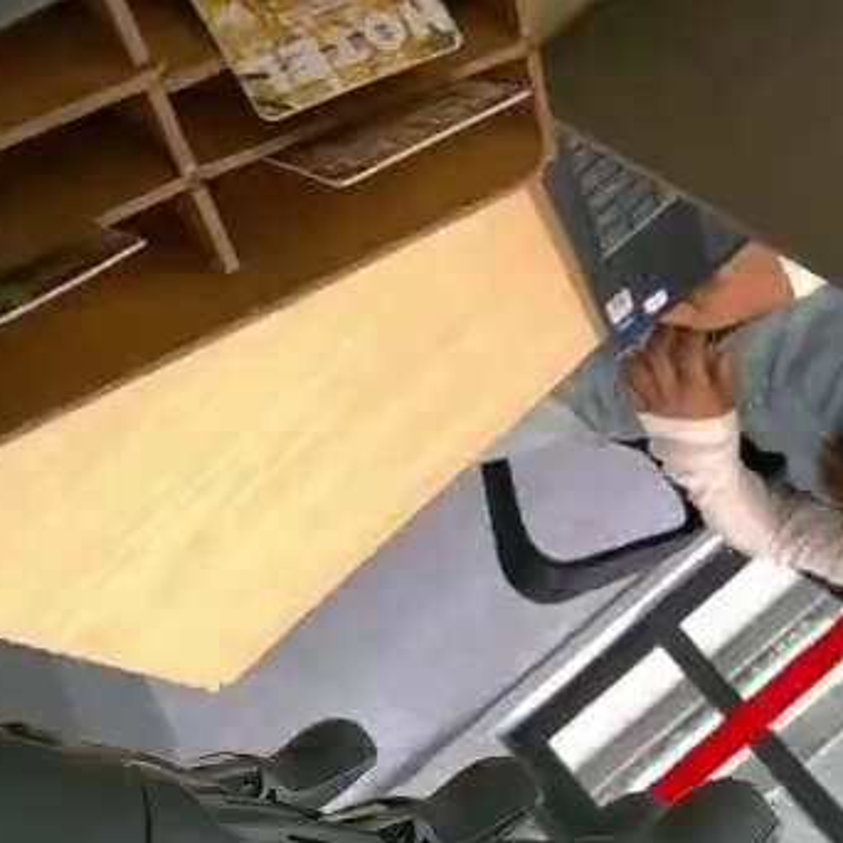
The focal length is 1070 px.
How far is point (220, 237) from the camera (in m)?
0.263
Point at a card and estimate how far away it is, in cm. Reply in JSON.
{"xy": [341, 158], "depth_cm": 25.2}
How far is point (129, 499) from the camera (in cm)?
51.7
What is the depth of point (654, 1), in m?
0.430
